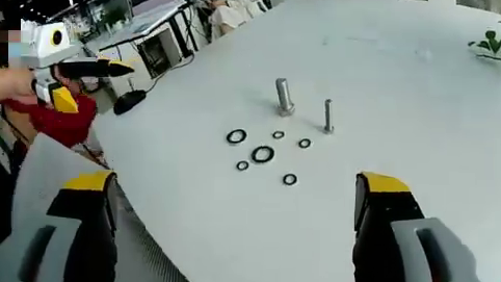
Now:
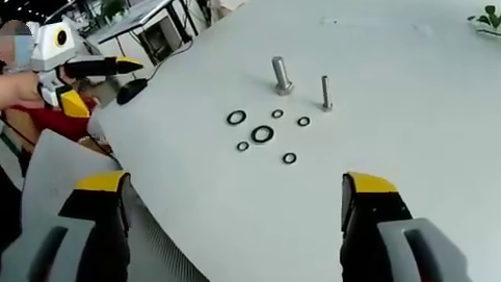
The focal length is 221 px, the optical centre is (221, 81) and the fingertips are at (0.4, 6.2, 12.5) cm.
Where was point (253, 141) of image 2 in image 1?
[253, 161]
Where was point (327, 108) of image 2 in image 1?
[329, 131]
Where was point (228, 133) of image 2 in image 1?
[227, 152]
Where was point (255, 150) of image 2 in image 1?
[254, 170]
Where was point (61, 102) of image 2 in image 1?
[53, 98]
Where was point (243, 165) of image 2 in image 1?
[242, 185]
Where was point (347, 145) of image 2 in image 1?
[348, 165]
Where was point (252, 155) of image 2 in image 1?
[251, 175]
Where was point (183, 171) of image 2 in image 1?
[180, 185]
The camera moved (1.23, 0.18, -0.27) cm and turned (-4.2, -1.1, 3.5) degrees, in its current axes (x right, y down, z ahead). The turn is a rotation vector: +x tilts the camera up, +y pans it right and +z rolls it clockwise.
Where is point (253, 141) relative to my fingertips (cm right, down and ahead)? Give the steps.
In image 1: (253, 161)
Lens distortion: small
Corrected for the turn = (253, 161) rotated by (4.2, 1.1, -3.5) degrees = (261, 141)
Shift in x = 261 − 253 = 8 px, too small to triangulate
Depth ≈ 32.5 cm
Right of the camera ≈ 4.8 cm
Down from the camera ≈ 9.2 cm
From the fingertips = (right, down, depth) − fingertips = (4.8, 9.2, 32.5) − (0.4, 6.2, 12.5) = (4.4, 3.0, 20.0) cm
Between the fingers? no
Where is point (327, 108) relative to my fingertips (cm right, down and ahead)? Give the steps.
In image 1: (329, 131)
Lens distortion: too large to triangulate
Depth ≈ 30.9 cm
Right of the camera ≈ 16.3 cm
Down from the camera ≈ 4.2 cm
From the fingertips = (right, down, depth) − fingertips = (16.3, 4.2, 30.9) − (0.4, 6.2, 12.5) = (15.9, -2.0, 18.4) cm
Between the fingers? no
